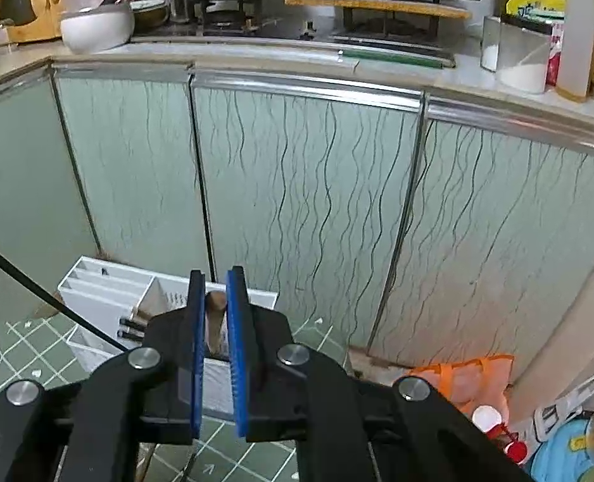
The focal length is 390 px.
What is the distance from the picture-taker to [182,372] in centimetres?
7.9

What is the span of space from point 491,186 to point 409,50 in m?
0.293

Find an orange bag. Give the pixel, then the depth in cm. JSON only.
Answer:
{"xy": [463, 377], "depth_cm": 73.8}

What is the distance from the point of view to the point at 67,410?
65 millimetres

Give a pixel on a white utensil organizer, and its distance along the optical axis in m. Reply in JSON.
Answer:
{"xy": [95, 285], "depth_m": 0.396}

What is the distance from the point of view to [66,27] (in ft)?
2.289

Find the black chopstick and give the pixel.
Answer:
(13, 269)

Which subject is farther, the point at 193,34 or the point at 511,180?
the point at 193,34

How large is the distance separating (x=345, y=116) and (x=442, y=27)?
0.561 meters

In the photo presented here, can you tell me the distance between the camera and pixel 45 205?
0.939 meters

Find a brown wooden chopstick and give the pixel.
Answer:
[216, 323]

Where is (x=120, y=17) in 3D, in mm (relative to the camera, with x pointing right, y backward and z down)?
(-395, -728, -521)

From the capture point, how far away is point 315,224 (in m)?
0.816

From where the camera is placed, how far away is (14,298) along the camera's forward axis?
2.962ft

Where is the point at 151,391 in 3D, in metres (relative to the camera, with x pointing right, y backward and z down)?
(-0.029, -0.073, 0.032)

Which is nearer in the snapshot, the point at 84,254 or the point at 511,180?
the point at 511,180

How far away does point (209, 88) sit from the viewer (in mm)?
706

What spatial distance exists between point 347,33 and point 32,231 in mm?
978

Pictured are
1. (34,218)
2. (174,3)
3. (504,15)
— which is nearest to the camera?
(504,15)

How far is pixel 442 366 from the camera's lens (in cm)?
71.6

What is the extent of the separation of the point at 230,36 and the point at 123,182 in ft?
1.602
